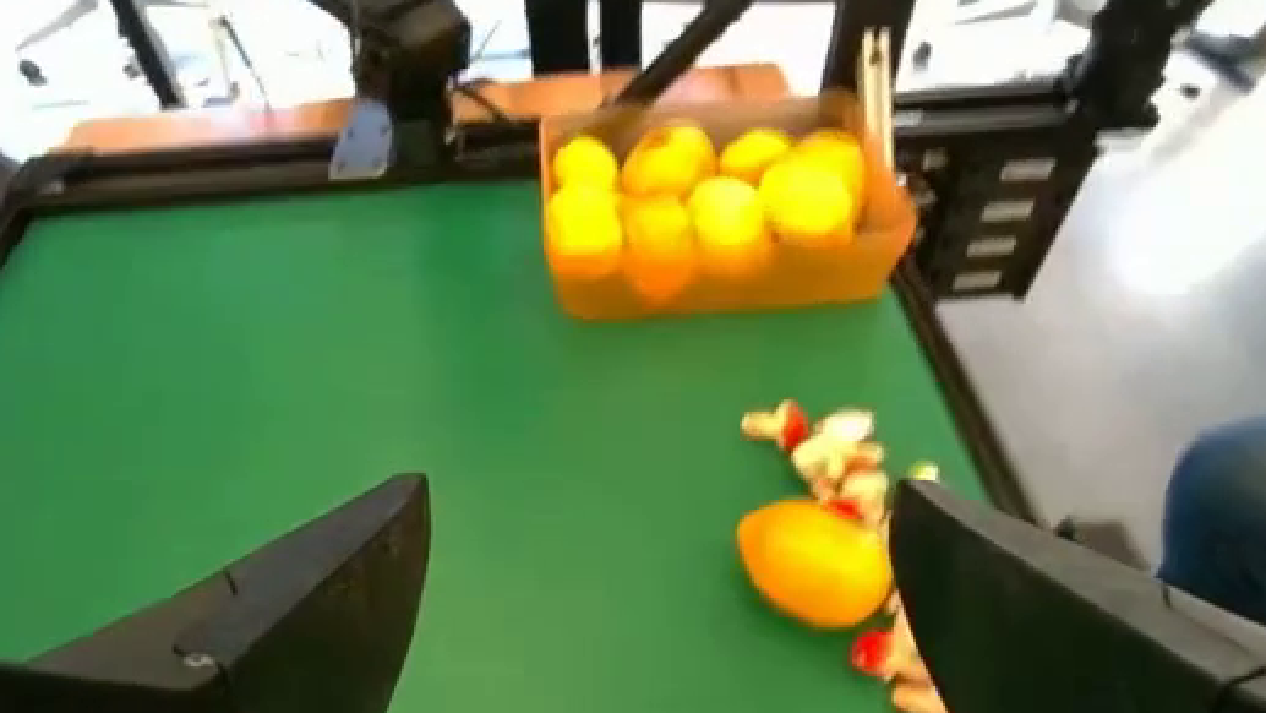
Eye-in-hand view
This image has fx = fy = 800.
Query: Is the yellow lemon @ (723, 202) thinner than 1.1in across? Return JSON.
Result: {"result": false}
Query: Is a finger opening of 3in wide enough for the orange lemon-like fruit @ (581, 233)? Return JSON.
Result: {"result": true}
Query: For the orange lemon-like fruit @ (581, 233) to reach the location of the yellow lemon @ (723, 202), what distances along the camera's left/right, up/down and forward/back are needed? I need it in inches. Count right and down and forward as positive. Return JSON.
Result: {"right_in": 3.8, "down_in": -1.0, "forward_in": 1.0}
